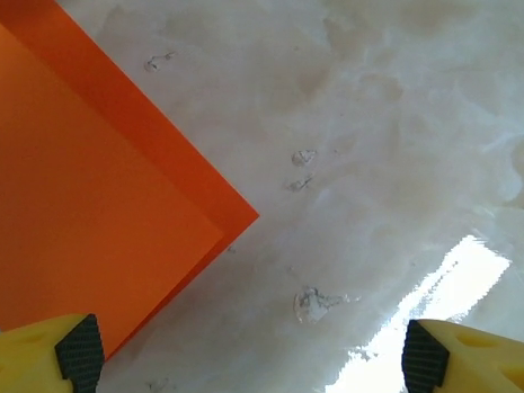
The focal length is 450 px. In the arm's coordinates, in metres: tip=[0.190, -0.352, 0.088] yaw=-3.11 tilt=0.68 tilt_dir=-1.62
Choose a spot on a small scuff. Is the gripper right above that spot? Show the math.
Small scuff: pixel (312, 305)
Spot straight below the gripper: (238, 312)
Gap right in the image ~ 0.028 m
Gap up in the image ~ 0.002 m
Image right, in the arm's axes = (cos(yaw), sin(yaw)) = (cos(-3.11), sin(-3.11)) = (-1.000, -0.032)
Image up, in the arm's axes = (-sin(yaw), cos(yaw)) = (0.032, -1.000)
Move = gap right * image right + gap up * image up = 0.028 * (-1.000, -0.032) + 0.002 * (0.032, -1.000) = (-0.028, -0.003) m
New position = tip + move = (0.190, -0.352) + (-0.028, -0.003) = (0.162, -0.355) m
Length of the move = sqrt((-0.028)**2 + (-0.003)**2) = 0.028 m
Lined up (within 0.02 m)? 0.028 >= 0.02, so no
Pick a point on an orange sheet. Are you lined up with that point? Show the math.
Orange sheet: pixel (59, 195)
Spot straight below the gripper: (238, 312)
Gap right in the image ~ -0.056 m
Gap up in the image ~ 0.036 m
Image right, in the arm's axes = (cos(yaw), sin(yaw)) = (cos(-3.11), sin(-3.11)) = (-1.000, -0.032)
Image up, in the arm's axes = (-sin(yaw), cos(yaw)) = (0.032, -1.000)
Move = gap right * image right + gap up * image up = -0.056 * (-1.000, -0.032) + 0.036 * (0.032, -1.000) = (0.057, -0.034) m
New position = tip + move = (0.190, -0.352) + (0.057, -0.034) = (0.247, -0.386) m
Length of the move = sqrt(0.057**2 + (-0.034)**2) = 0.066 m
Lined up (within 0.02 m)? 0.066 >= 0.02, so no
